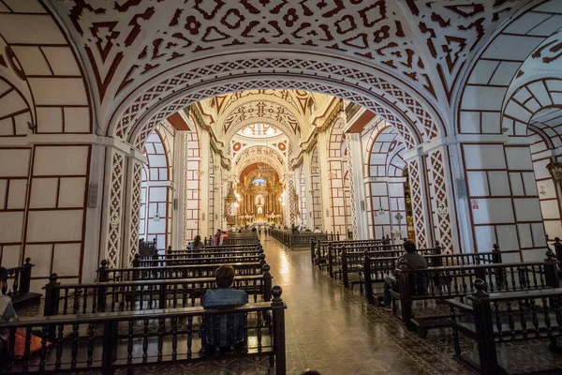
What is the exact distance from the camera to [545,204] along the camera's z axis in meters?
10.4

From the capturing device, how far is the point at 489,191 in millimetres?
6965

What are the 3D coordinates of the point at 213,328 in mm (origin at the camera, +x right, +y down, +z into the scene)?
(-665, 1380, 2668)

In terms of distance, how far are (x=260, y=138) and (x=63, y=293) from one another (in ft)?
85.8

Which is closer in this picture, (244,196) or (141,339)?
(141,339)

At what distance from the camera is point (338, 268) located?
8.59 metres

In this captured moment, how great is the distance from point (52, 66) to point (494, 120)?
10640 mm

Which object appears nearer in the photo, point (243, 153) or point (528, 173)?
point (528, 173)

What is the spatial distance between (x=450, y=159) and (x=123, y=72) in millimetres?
8374

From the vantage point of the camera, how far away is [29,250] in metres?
5.82

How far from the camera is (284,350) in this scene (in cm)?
246

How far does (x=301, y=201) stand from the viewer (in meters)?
25.5

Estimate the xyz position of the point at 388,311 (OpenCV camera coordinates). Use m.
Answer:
(1.77, 2.05, 4.50)

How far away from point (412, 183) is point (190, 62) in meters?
7.28

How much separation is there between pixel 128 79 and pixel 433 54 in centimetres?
735

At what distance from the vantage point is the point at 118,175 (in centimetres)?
686

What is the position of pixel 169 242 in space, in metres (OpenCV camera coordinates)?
(-4.82, 2.36, 11.73)

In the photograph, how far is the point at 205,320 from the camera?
2717 millimetres

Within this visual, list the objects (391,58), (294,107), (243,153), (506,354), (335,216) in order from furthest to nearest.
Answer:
1. (243,153)
2. (294,107)
3. (335,216)
4. (391,58)
5. (506,354)

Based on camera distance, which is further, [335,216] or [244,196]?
[244,196]

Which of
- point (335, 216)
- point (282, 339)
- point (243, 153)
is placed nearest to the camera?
point (282, 339)

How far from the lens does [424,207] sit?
25.9ft

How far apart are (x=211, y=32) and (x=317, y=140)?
11.7m
